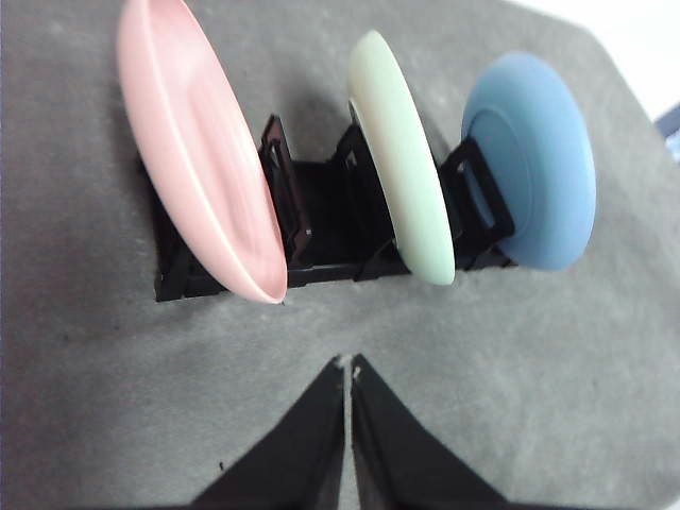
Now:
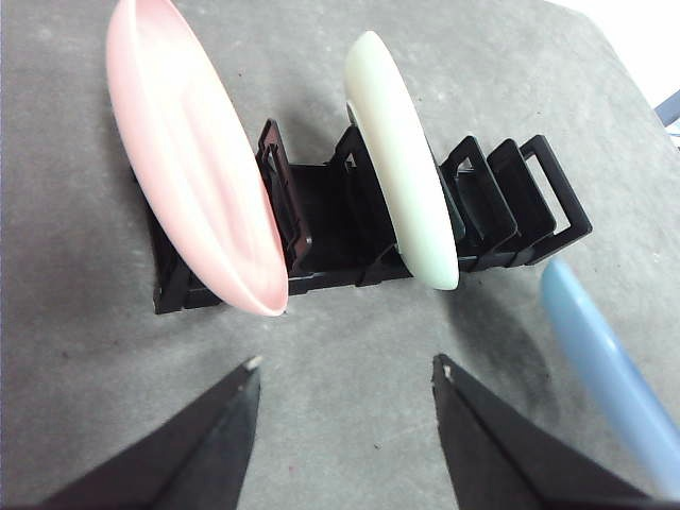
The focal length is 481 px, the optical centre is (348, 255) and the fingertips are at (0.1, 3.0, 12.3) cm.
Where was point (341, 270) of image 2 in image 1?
[339, 264]
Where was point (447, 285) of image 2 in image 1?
[445, 281]
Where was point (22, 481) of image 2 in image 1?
[22, 459]
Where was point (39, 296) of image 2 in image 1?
[43, 281]
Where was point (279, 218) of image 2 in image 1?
[280, 210]
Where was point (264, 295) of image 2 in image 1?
[265, 286]
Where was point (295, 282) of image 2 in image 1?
[294, 273]
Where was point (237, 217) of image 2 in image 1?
[239, 208]
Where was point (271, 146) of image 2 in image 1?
[274, 141]
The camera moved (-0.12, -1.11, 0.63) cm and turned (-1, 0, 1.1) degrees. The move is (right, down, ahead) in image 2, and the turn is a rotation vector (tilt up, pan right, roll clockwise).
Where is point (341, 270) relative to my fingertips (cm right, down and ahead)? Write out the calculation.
In image 1: (339, 264)
Lens distortion: small
With the camera's turn undone = (339, 264) rotated by (1, 0, -1.1) degrees = (339, 256)
Disparity in y = 256 − 270 = -14 px
Pixels from centre = 256 − 255 = 1 px
Depth = (focal length × move down − pixels from centre × move ahead) / disparity = (481 × (-1.11) − 1 × 0.63) / (-14) = (-533.91 − 0.63) / (-14) = -534.54 / (-14) = 38.2 cm
Right of the camera = (x − centre x) × depth / focal length = (341 − 348) × 38.2 / 481 = -0.6 cm
Down from the camera = (y − centre y) × depth / focal length = (270 − 255) × 38.2 / 481 = 1.2 cm
From the fingertips = (right, down, depth) − fingertips = (-0.6, 1.2, 38.2) − (0.1, 3.0, 12.3) = (-0.7, -1.8, 25.9) cm
Is that point where the fingertips would close? no
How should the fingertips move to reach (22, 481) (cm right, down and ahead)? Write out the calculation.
In image 1: (22, 459)
Lens distortion: small
With the camera's turn undone = (22, 459) rotated by (1, 0, -1.1) degrees = (28, 455)
Disparity in y = 455 − 481 = -26 px
Pixels from centre = 455 − 255 = 200 px
Depth = (focal length × move down − pixels from centre × move ahead) / disparity = (481 × (-1.11) − 200 × 0.63) / (-26) = (-533.91 − 126) / (-26) = -659.91 / (-26) = 25.4 cm
Right of the camera = (x − centre x) × depth / focal length = (22 − 348) × 25.4 / 481 = -17.2 cm
Down from the camera = (y − centre y) × depth / focal length = (481 − 255) × 25.4 / 481 = 11.9 cm
From the fingertips = (right, down, depth) − fingertips = (-17.2, 11.9, 25.4) − (0.1, 3.0, 12.3) = (-17.3, 8.9, 13.1) cm
Is that point where the fingertips would close? no
